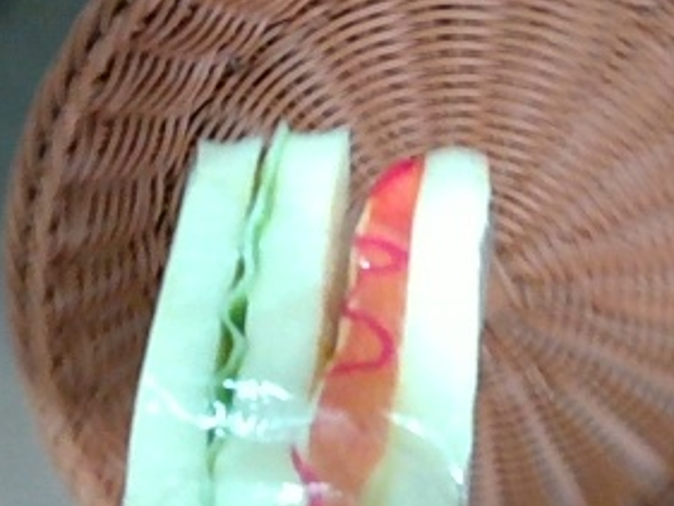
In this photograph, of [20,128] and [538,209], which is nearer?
[538,209]

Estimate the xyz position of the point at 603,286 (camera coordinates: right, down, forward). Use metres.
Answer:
(0.092, 0.012, 0.316)

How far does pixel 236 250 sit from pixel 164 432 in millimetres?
27

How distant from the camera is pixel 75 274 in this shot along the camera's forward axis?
310 mm

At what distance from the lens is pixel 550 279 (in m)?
0.318

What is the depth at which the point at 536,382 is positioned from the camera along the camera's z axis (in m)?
0.331

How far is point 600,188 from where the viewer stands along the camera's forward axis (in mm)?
306

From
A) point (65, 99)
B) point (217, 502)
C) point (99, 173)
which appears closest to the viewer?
point (217, 502)

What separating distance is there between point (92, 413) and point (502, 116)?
17.0cm

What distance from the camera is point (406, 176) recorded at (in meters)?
0.137

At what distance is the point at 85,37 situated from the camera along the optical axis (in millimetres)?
267

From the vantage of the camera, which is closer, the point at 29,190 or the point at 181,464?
the point at 181,464

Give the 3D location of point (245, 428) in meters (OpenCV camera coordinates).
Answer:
(-0.011, 0.022, 0.121)

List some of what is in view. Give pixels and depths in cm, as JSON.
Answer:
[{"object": "sandwich", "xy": [308, 454], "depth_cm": 11.9}, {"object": "basket", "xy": [672, 238], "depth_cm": 30.7}]

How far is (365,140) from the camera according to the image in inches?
12.23

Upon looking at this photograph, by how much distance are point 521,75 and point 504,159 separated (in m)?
0.028

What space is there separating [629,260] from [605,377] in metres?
0.044

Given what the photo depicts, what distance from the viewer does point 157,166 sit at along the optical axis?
12.44 inches
